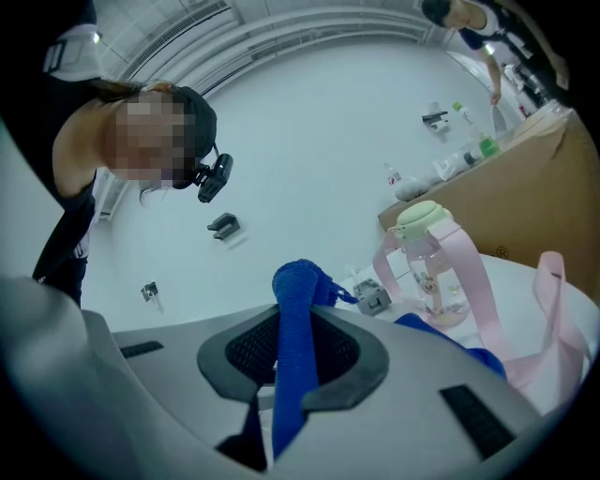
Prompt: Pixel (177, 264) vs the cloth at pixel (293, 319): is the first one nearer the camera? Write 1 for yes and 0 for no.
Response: 0

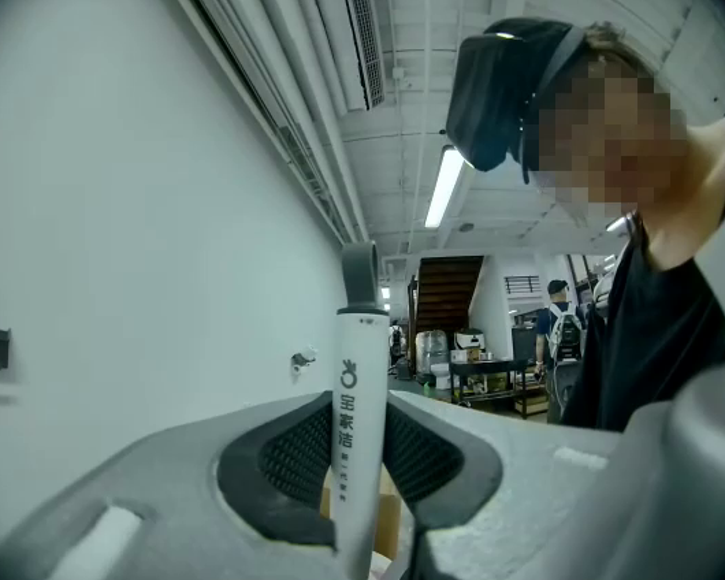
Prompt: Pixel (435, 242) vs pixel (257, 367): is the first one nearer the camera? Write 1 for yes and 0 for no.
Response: 0

